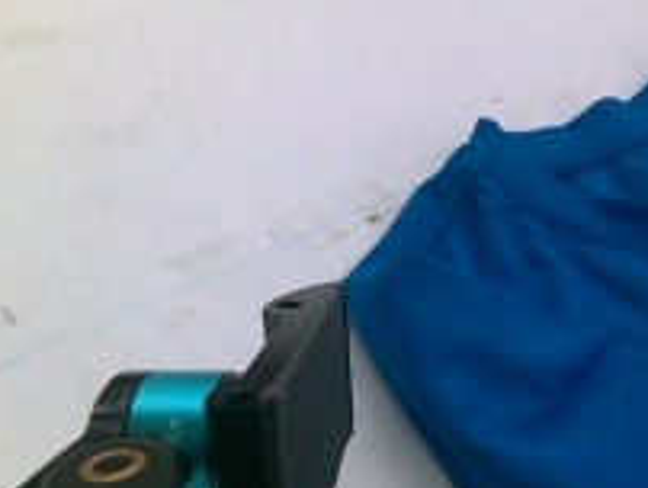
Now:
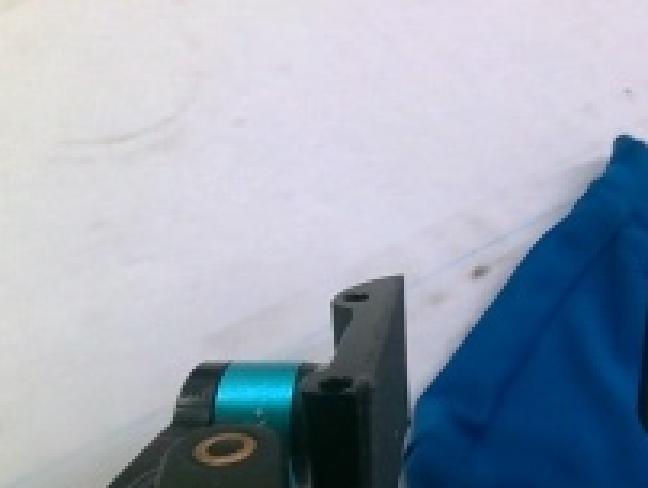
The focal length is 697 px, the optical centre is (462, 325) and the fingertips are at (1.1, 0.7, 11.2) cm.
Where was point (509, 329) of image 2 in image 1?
[394, 251]
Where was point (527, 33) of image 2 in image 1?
[416, 57]
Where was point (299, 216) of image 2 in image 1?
[237, 185]
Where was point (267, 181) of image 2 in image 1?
[212, 161]
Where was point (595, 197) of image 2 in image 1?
[457, 160]
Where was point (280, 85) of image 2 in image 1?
[221, 97]
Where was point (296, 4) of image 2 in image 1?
[234, 42]
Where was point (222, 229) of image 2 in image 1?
[178, 193]
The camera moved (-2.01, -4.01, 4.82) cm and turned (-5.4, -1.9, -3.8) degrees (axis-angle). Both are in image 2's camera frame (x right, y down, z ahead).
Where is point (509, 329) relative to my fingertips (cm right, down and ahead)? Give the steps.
Match in image 1: (394, 251)
Lens distortion: small
With the camera's turn undone = (394, 251) rotated by (5.4, 1.9, 3.8) degrees = (424, 180)
Parallax in y = 180 - 329 = -149 px
Pixels from centre = 180 - 325 = -145 px
Depth = (focal length * move down - pixels from centre * move ahead) / parallax = (697 * (-4.01) - (-145) * 4.82) / (-149) = (-2794.97 - (-698.9)) / (-149) = -2096.07 / (-149) = 14.1 cm
Right of the camera = (x - centre x) * depth / focal length = (509 - 462) * 14.1 / 697 = 1.0 cm
Down from the camera = (y - centre y) * depth / focal length = (329 - 325) * 14.1 / 697 = 0.1 cm
From the fingertips = (right, down, depth) - fingertips = (1.0, 0.1, 14.1) - (1.1, 0.7, 11.2) = (-0.1, -0.6, 2.9) cm
Between the fingers? no
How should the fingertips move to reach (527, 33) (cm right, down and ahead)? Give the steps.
Match in image 1: (416, 57)
Lens distortion: small
With the camera's turn undone = (416, 57) rotated by (5.4, 1.9, 3.8) degrees = (459, -23)
Parallax in x = 459 - 527 = -68 px
Pixels from centre = 459 - 462 = -3 px
Depth = (focal length * move right - pixels from centre * move ahead) / parallax = (697 * (-2.01) - (-3) * 4.82) / (-68) = (-1400.97 - (-14.46)) / (-68) = -1386.51 / (-68) = 20.4 cm
Right of the camera = (x - centre x) * depth / focal length = (527 - 462) * 20.4 / 697 = 1.9 cm
Down from the camera = (y - centre y) * depth / focal length = (33 - 325) * 20.4 / 697 = -8.5 cm
From the fingertips = (right, down, depth) - fingertips = (1.9, -8.5, 20.4) - (1.1, 0.7, 11.2) = (0.8, -9.2, 9.2) cm
Between the fingers? no
